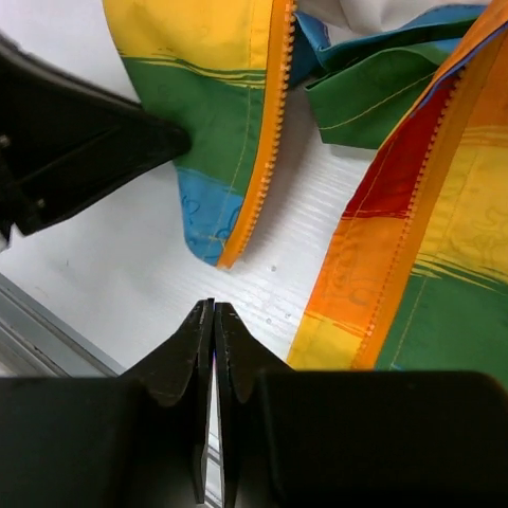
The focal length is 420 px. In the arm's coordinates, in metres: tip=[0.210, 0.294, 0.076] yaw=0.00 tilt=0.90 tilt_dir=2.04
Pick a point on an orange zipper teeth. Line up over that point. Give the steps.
Orange zipper teeth: at (282, 37)
Where the gripper would land: (287, 283)
Offset right in the picture ≈ 0.017 m
Offset up in the picture ≈ 0.099 m
Picture right, in the arm's axes = (cos(yaw), sin(yaw)) = (cos(0.00), sin(0.00)) = (1.000, 0.000)
Picture up, in the arm's axes = (-sin(yaw), cos(yaw)) = (0.000, 1.000)
Move = offset right × picture right + offset up × picture up = 0.017 × (1.000, 0.000) + 0.099 × (0.000, 1.000) = (0.017, 0.099) m
New position = tip + move = (0.210, 0.294) + (0.017, 0.099) = (0.227, 0.393) m
Distance to move = √(0.017² + 0.099²) = 0.100 m
Lined up to begin with (within 0.02 m)? 0.100 ≥ 0.02, so no
